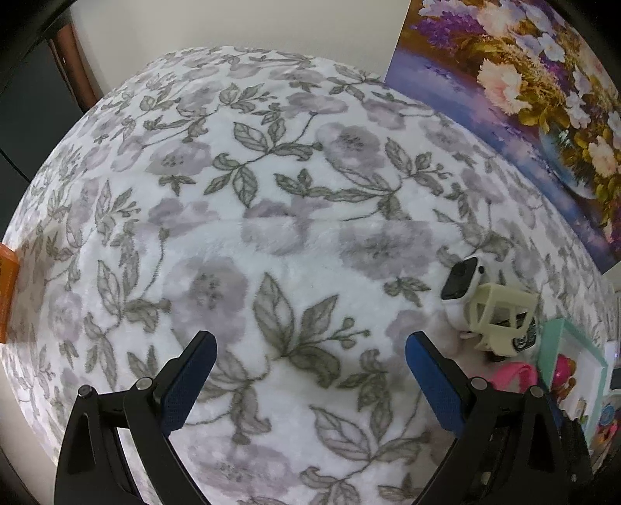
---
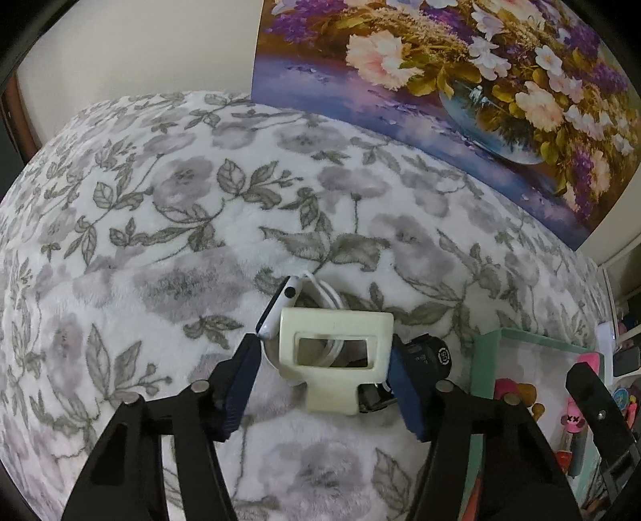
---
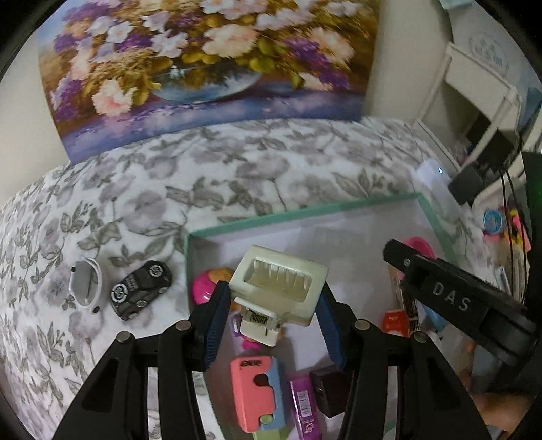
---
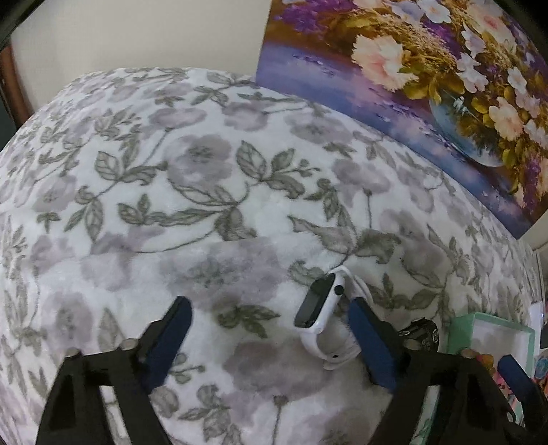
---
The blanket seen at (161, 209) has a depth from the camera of 15.7 centimeters.
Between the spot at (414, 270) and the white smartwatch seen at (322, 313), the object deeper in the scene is the spot at (414, 270).
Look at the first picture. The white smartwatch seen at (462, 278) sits 15.0 centimeters from the camera.
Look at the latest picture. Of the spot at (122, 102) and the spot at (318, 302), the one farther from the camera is the spot at (122, 102).
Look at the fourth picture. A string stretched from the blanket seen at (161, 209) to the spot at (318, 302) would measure 13.2 centimeters.
